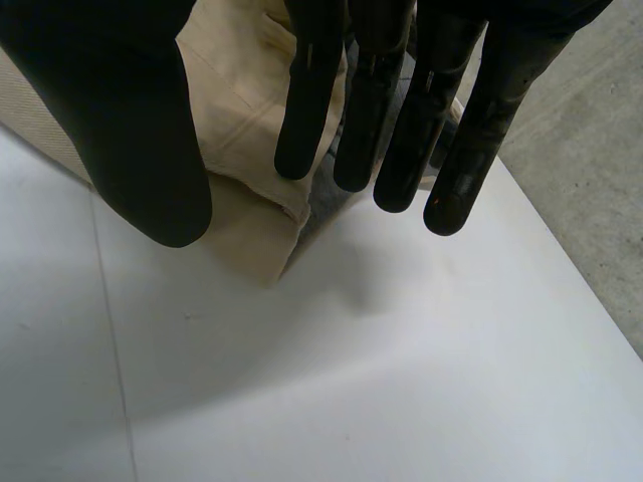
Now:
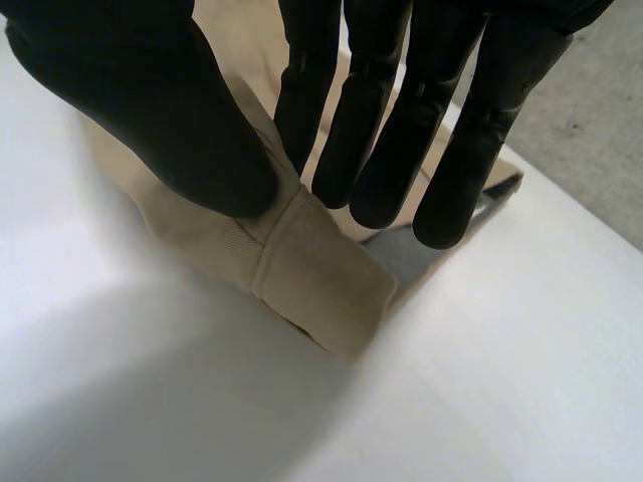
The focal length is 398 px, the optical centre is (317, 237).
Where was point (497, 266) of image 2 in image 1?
[492, 431]
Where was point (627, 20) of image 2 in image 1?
out of view
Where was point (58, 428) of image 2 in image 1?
out of view
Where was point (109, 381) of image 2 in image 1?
out of view
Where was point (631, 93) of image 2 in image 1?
out of view
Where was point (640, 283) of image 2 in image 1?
out of view
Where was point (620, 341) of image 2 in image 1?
out of view
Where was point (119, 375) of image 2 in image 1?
out of view
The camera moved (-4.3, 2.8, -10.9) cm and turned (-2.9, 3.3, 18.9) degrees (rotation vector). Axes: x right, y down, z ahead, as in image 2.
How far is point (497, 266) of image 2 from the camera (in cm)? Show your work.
Match in image 1: (492, 431)
Lens distortion: small
Without the rotation = (492, 431) rotated by (2.9, -3.3, -18.9) degrees = (510, 342)
Parallax in y = 342 - 266 = 76 px
Pixels from centre = 342 - 237 = 105 px
Depth = (focal length * move down - pixels from centre * move ahead) / parallax = (398 * 2.8 - 105 * (-10.9)) / 76 = (1114.4 - (-1144.5)) / 76 = 2258.9 / 76 = 29.7 cm
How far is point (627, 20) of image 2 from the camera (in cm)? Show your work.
Match in image 1: out of view, so can't triangulate
Depth by eye ≈ 50.9 cm
